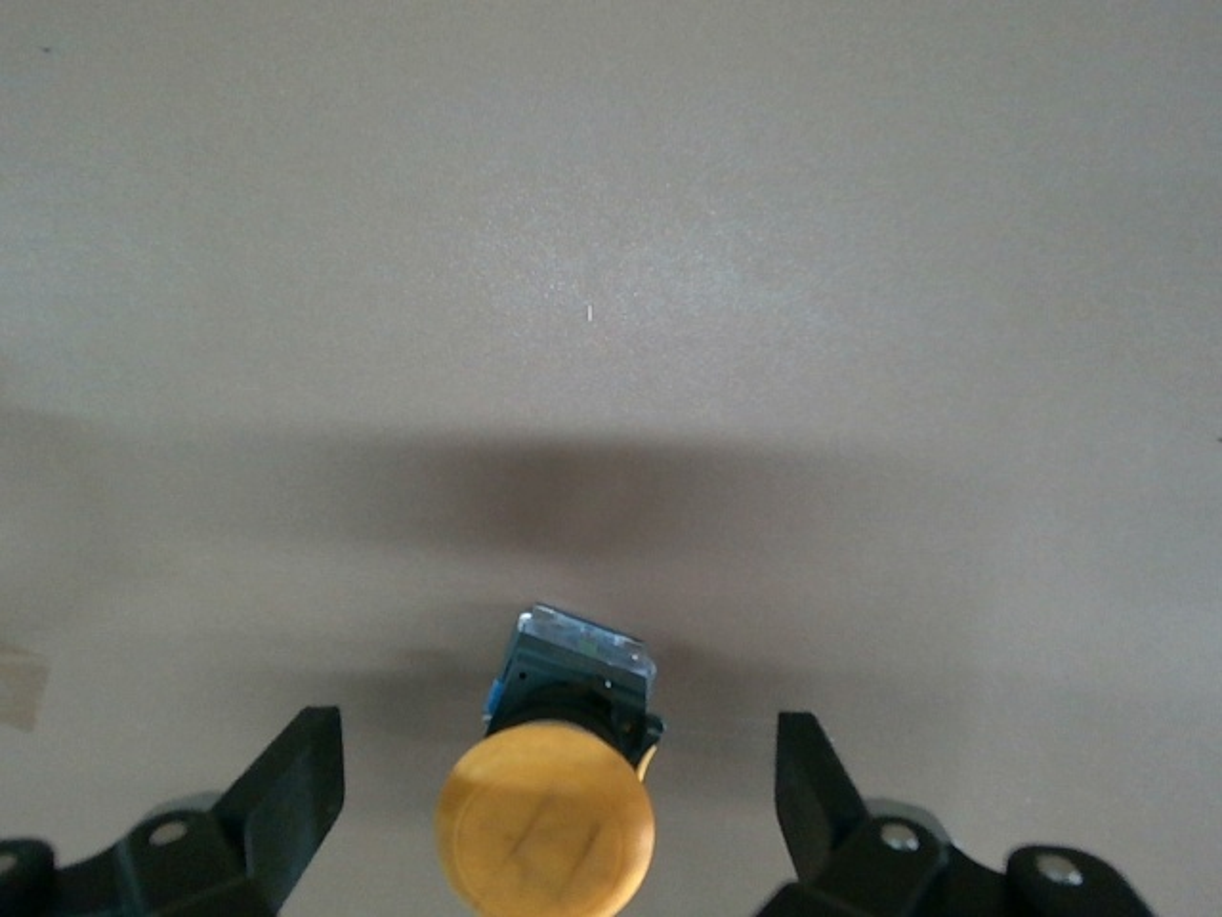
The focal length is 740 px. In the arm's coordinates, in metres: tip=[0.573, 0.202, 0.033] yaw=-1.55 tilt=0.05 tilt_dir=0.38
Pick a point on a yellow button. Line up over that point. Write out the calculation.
Yellow button: at (545, 812)
Spot straight below the gripper: (567, 730)
Error right in the picture: about -0.001 m
Error up in the picture: about 0.002 m
Picture right, in the arm's axes = (cos(yaw), sin(yaw)) = (cos(-1.55), sin(-1.55)) = (0.021, -1.000)
Picture up, in the arm's axes = (-sin(yaw), cos(yaw)) = (1.000, 0.021)
Move = error right * picture right + error up * picture up = -0.001 * (0.021, -1.000) + 0.002 * (1.000, 0.021) = (0.002, 0.001) m
Goal = tip + move = (0.573, 0.202) + (0.002, 0.001) = (0.575, 0.203) m
Distance to move = sqrt(0.002^2 + 0.001^2) = 0.002 m
Lined up before moving (within 0.02 m)? 0.002 < 0.02, so yes
